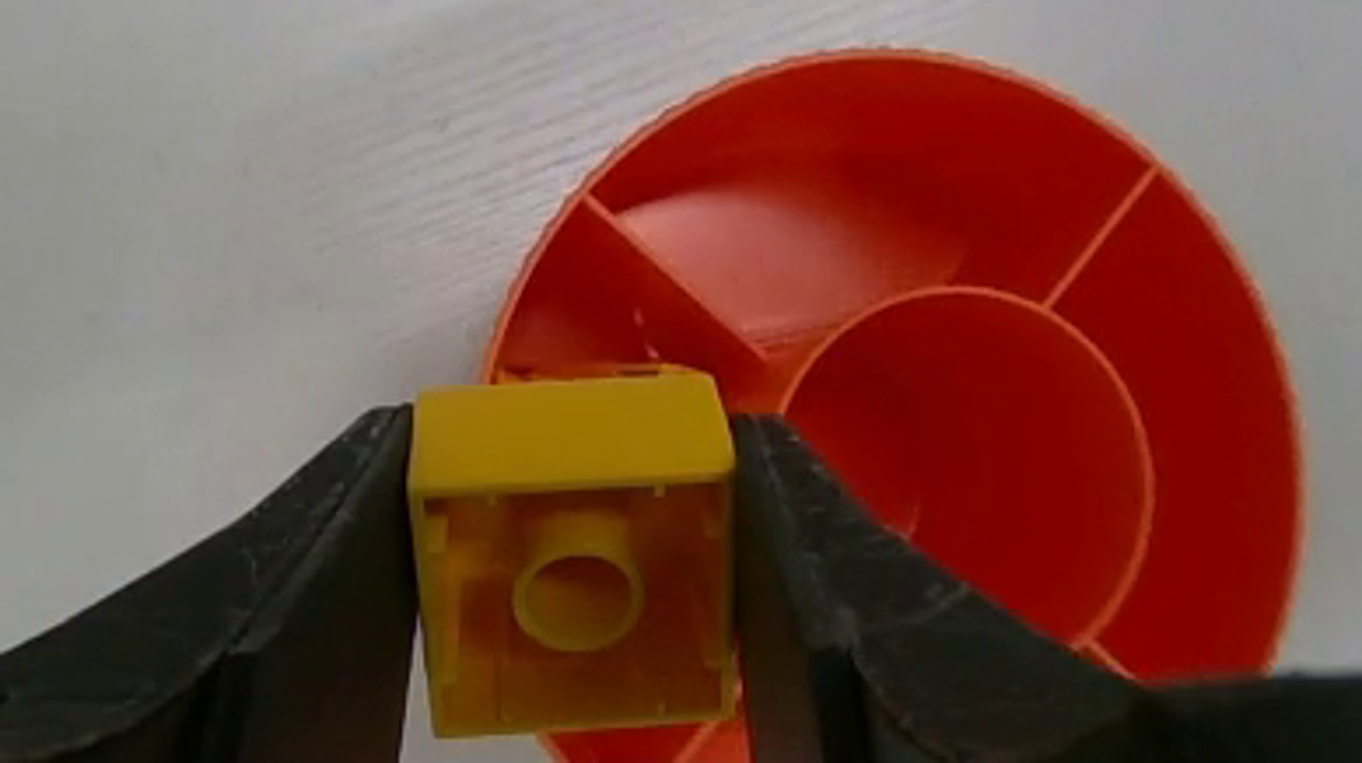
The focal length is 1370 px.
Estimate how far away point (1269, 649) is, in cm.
23.8
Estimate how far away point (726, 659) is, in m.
0.145
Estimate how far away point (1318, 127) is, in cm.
36.1
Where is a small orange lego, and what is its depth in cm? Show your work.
Pixel: (572, 498)
Edges: (566, 384), (587, 727)
Apparent span = √((587 − 566)² + (727 − 384)²) = 344 px
True span ≈ 3.7 cm
Depth = focal length × true span / apparent span = 1370 × 3.7 / 344 = 14.7 cm
